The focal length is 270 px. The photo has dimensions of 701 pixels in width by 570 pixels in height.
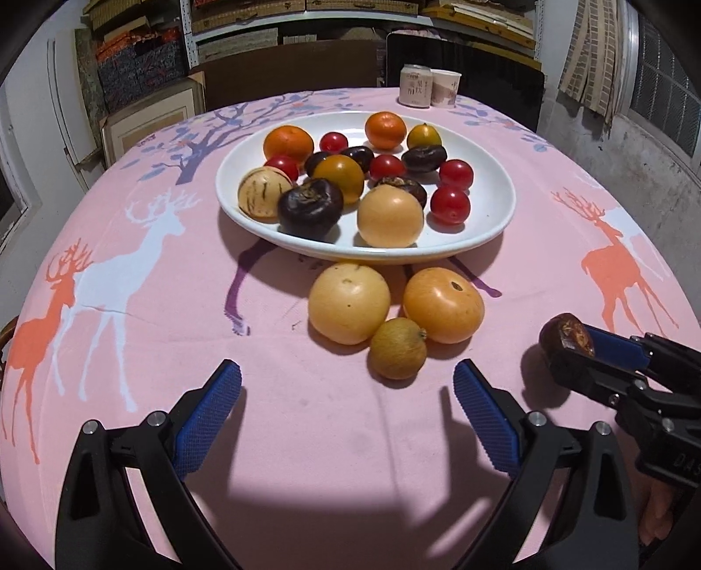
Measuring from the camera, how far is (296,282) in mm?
168

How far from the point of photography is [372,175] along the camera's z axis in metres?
0.21

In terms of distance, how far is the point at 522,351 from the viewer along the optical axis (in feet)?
0.44

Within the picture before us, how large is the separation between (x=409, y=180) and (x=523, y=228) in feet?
0.39

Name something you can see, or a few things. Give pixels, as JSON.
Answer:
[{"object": "white plate", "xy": [491, 224]}]

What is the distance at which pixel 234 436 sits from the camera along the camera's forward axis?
109 millimetres

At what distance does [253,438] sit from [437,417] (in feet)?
0.29

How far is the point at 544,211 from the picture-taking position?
8.83 inches

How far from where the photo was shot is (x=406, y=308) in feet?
0.44

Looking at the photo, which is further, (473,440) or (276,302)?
(276,302)

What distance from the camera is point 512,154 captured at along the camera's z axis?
31.0cm

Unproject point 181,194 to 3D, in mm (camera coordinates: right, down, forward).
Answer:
(-178, -101, 239)

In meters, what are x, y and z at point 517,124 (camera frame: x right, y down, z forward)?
(0.365, -0.350, 0.409)

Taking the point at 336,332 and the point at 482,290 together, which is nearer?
the point at 336,332

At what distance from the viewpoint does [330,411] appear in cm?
11.9

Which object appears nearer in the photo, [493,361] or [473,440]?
[473,440]

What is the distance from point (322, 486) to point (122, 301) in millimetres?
189

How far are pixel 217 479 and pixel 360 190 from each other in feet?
0.67
